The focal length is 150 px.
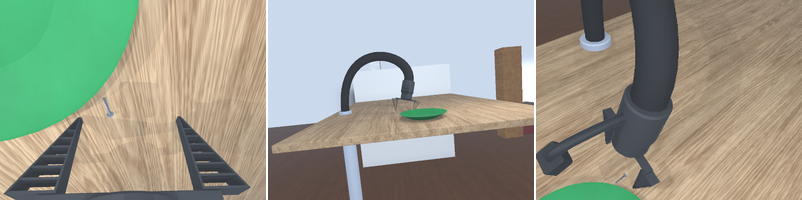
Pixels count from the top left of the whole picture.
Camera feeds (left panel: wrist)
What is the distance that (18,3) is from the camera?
0.092 meters

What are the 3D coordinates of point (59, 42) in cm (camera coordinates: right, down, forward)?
(-5.2, -4.1, 10.5)

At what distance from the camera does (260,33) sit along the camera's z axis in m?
0.152

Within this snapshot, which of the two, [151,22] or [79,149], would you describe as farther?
[79,149]

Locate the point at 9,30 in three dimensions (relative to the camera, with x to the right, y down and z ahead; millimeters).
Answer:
(-81, -45, 98)

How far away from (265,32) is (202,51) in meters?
0.072

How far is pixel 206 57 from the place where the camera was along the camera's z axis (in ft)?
0.495

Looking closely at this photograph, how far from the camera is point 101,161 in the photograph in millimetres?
194

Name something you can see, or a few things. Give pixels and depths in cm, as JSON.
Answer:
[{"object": "bolt", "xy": [109, 113], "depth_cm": 15.1}]

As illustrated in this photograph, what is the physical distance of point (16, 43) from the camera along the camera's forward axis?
4.05 inches

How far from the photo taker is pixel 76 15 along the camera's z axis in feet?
0.322

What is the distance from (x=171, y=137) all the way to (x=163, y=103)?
0.062 m

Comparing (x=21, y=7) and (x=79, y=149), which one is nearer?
(x=21, y=7)

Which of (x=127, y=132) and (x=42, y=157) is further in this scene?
(x=127, y=132)

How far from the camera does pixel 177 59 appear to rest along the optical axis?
0.144 m

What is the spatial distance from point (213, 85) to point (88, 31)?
14.6 centimetres

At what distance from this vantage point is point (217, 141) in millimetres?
238

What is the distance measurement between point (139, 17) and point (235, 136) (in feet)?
0.803
